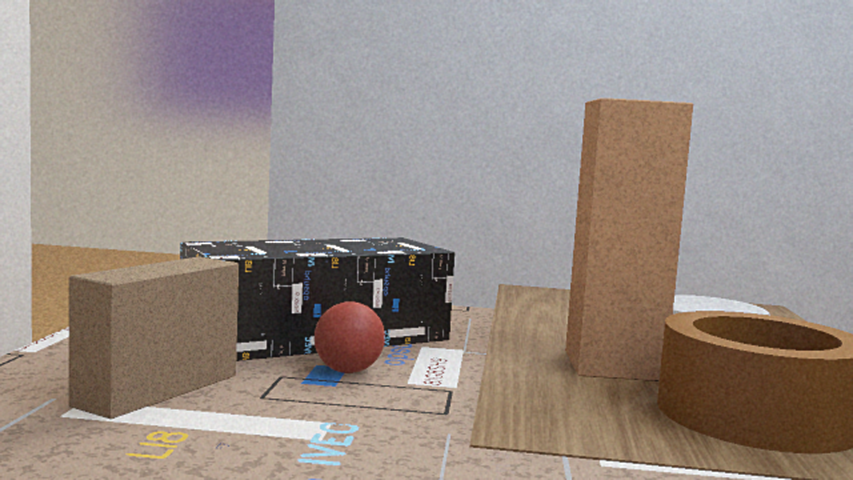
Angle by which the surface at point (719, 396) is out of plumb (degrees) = 0
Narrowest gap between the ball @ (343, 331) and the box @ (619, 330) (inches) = 4.8
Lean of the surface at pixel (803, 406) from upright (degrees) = 0
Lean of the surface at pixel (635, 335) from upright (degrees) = 0
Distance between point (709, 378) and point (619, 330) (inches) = 3.7
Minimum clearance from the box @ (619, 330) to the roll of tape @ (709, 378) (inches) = 0.5
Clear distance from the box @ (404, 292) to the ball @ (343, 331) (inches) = 0.9
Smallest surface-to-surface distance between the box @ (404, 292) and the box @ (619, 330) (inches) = 3.2
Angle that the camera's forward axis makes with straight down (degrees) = 83
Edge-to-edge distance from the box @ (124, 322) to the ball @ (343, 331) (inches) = 1.8
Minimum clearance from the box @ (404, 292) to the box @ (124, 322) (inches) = 0.4
